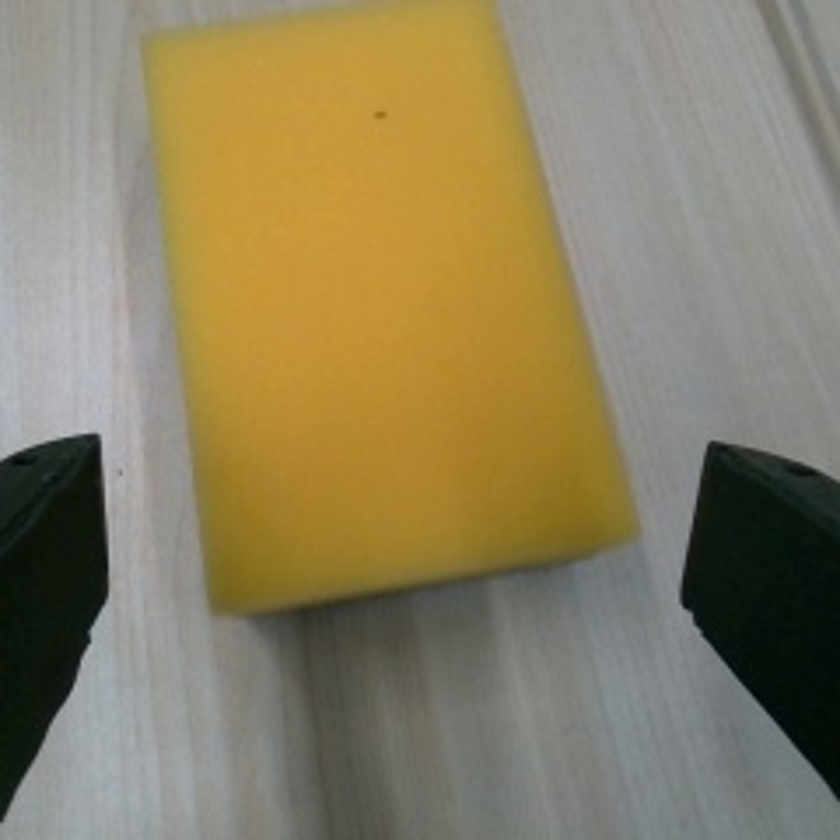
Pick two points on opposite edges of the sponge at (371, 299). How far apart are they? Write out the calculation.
True size ≈ 6.9 cm
Edges: (176, 328), (568, 271)
Size in the image = √((568 - 176)² + (328 - 271)²) = 396 px
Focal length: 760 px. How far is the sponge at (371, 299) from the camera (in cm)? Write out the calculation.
Depth = focal length · true size / size in the image = 760 · 6.9 / 396 = 13.2 cm
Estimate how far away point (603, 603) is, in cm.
14.9
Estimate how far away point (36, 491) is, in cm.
7.8
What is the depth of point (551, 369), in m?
0.13
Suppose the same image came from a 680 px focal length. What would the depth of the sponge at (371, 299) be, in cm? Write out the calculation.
Depth = focal length · true size / size in the image = 680 · 6.9 / 396 = 11.8 cm
